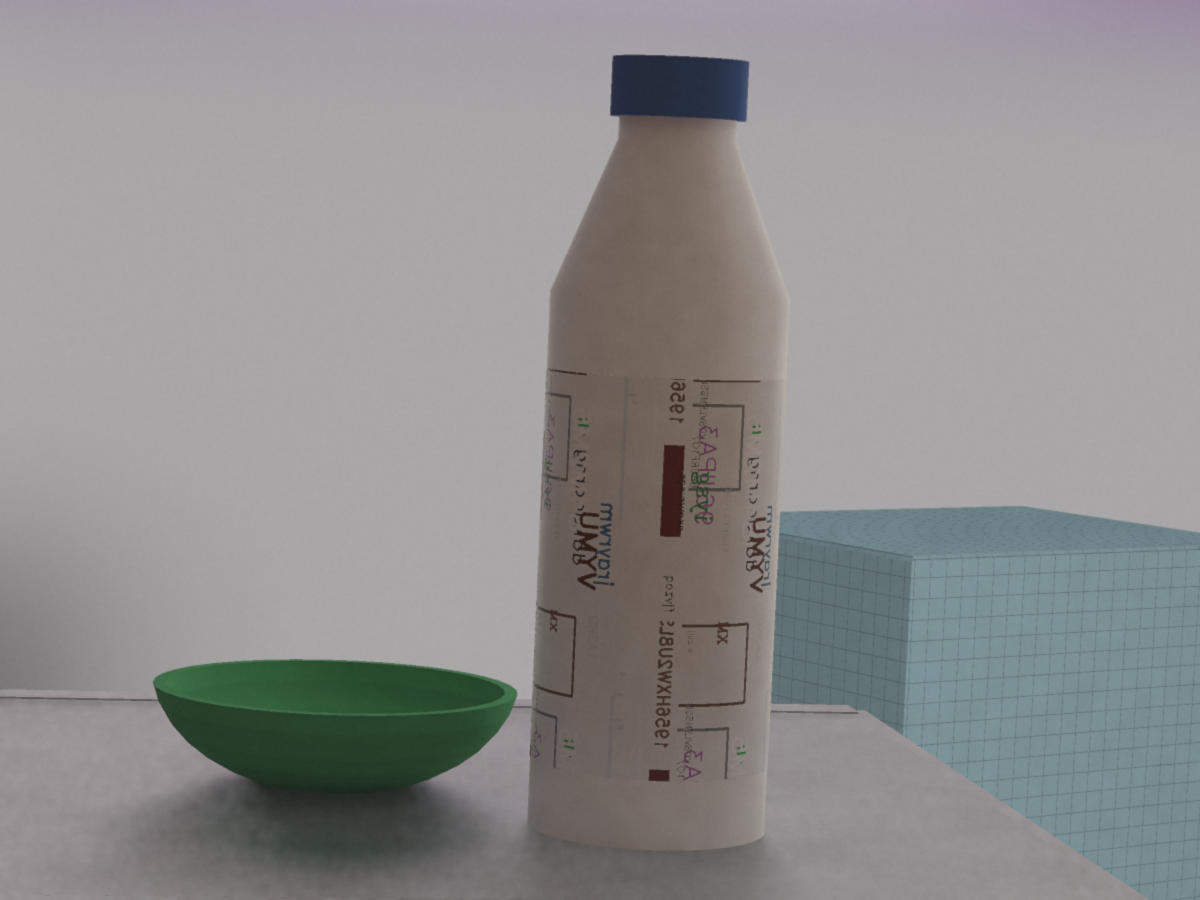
How far is it from the bowl near (334, 738) over to the bottle near (661, 482)?
(A) 6.2 centimeters (B) 24.3 centimeters (C) 15.4 centimeters (D) 9.8 centimeters
(D) 9.8 centimeters

What's the straight distance from the spot at (619, 589) over to the spot at (788, 523)?
(A) 363.6 centimeters (B) 114.1 centimeters (C) 649.2 centimeters (D) 203.7 centimeters
(D) 203.7 centimeters

depth from camera for the spot at (685, 275)
(A) 295.9 centimeters (B) 612.6 centimeters (C) 142.9 centimeters (D) 69.1 centimeters
(D) 69.1 centimeters

Find the real distance, not the image one, between the spot at (685, 275) and the spot at (966, 531).
(A) 436.5 centimeters (B) 635.8 centimeters (C) 299.7 centimeters (D) 205.7 centimeters
(D) 205.7 centimeters

